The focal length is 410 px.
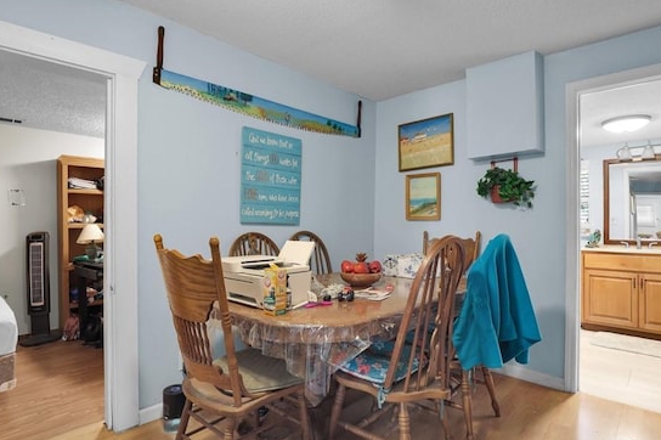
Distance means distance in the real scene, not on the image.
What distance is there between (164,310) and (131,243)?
44cm

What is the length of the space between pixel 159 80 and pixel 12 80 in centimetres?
158

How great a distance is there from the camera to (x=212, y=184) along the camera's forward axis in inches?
100

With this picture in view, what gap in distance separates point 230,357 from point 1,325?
6.26 ft

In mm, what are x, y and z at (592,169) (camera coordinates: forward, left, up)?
(4726, -3043, 582)

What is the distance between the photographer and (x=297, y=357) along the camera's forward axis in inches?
60.8

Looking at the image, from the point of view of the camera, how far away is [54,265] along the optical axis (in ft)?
14.1

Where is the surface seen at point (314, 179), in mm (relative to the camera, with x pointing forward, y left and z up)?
(3195, 126, 314)

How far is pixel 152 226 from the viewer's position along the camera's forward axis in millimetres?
2268

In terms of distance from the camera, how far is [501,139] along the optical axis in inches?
111

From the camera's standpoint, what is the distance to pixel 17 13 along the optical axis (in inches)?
73.8

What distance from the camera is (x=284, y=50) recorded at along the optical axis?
2.74 m

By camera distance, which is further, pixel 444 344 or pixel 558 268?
pixel 558 268

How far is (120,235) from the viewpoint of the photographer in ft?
6.98

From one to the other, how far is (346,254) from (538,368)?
166 centimetres

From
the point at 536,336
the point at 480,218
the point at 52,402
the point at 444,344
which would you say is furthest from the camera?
the point at 480,218

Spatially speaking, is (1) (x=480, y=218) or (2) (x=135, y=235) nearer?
(2) (x=135, y=235)

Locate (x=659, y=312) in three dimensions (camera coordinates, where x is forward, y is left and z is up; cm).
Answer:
(369, -303, -86)

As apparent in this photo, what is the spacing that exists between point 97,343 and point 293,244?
268 centimetres

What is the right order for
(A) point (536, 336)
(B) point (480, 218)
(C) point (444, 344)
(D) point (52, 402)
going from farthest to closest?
(B) point (480, 218) > (D) point (52, 402) > (A) point (536, 336) > (C) point (444, 344)

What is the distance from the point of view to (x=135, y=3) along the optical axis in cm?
219

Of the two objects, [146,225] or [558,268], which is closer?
[146,225]

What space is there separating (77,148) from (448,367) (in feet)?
14.7
